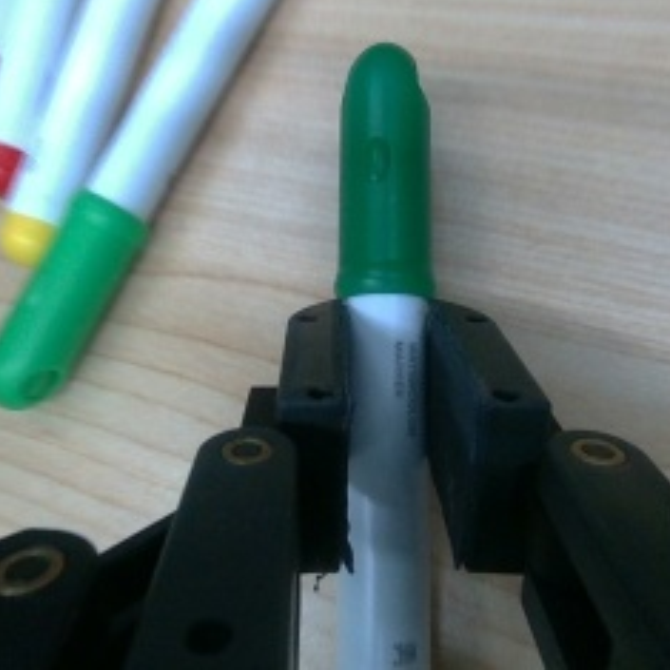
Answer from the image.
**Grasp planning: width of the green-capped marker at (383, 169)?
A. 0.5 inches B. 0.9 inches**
A.

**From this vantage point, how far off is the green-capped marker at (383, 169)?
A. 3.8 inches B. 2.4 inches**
A.

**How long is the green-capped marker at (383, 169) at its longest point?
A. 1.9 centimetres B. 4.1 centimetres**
B.

